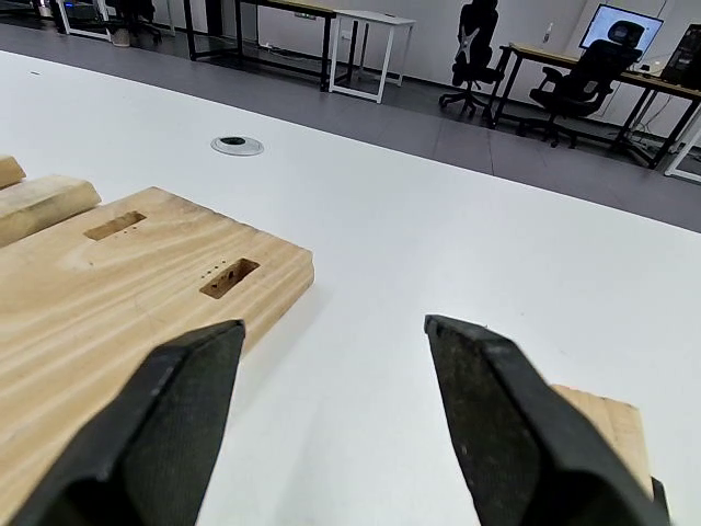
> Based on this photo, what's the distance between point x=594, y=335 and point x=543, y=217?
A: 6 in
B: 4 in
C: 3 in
A
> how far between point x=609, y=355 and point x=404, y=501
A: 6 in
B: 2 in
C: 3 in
A
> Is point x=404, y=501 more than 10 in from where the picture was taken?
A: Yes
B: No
B
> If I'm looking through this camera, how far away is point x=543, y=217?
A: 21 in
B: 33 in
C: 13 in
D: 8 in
C
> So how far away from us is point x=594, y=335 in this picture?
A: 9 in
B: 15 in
A
